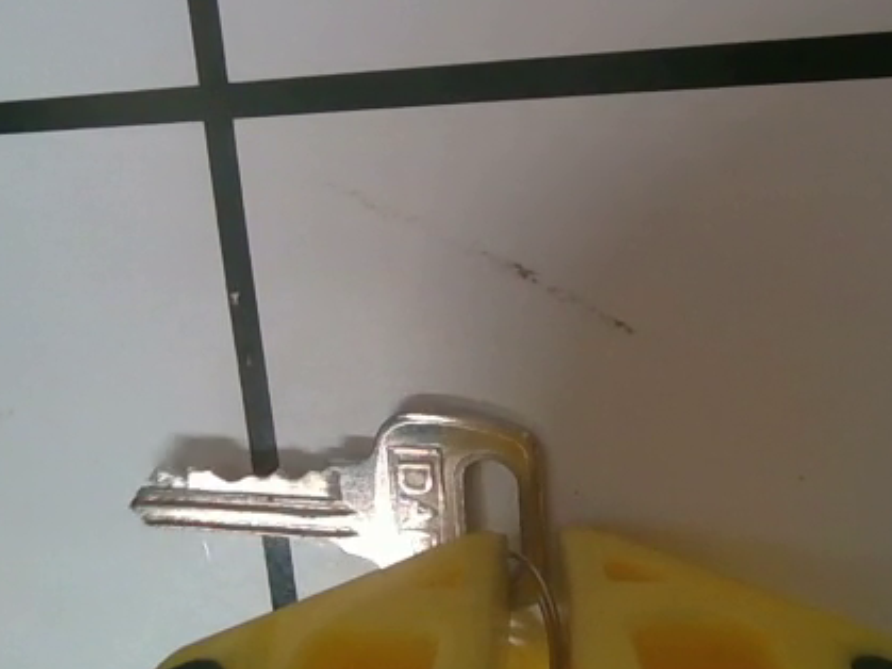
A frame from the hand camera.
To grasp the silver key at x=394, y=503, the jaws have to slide left.
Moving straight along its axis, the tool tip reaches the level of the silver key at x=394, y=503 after 9 mm.
